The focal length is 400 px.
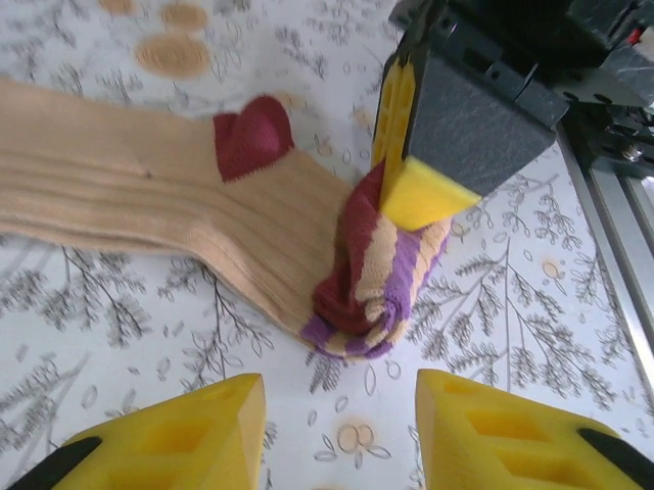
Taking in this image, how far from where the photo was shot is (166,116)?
0.189m

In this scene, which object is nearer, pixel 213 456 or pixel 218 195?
pixel 213 456

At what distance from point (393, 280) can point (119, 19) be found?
8.79 inches

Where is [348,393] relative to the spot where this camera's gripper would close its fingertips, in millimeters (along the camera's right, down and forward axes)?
(5, 22, 57)

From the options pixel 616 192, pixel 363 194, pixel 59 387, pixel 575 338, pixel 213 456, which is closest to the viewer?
pixel 213 456

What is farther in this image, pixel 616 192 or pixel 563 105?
pixel 616 192

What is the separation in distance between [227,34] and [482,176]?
0.623 ft

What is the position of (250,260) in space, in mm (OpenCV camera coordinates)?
(-31, 6, 156)

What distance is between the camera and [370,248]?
0.144 meters

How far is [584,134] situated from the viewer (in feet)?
0.889

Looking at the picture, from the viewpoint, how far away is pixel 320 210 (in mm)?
176

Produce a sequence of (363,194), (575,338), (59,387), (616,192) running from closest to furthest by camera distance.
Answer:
1. (59,387)
2. (363,194)
3. (575,338)
4. (616,192)

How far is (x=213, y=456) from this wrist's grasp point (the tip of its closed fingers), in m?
0.038

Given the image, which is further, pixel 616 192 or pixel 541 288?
pixel 616 192

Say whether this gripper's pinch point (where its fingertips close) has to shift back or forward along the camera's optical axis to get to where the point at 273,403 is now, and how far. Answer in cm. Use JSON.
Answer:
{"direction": "forward", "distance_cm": 4.8}

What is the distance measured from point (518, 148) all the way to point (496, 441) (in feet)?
0.371

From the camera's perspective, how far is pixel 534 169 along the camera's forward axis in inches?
9.98

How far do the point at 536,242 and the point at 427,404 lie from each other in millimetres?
171

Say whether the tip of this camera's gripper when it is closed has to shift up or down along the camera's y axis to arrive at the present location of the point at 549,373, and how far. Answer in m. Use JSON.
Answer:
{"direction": "down", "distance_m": 0.023}

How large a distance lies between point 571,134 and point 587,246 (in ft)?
0.321

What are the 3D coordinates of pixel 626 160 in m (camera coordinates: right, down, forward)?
(0.202, -0.058, 0.268)

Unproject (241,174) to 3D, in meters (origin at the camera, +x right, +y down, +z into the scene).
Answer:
(-0.039, -0.031, 0.175)

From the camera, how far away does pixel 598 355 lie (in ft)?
0.621

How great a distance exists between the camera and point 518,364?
0.176 metres

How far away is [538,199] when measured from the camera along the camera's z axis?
0.782 ft

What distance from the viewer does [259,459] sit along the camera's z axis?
8.8 centimetres

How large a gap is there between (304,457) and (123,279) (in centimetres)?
9.4
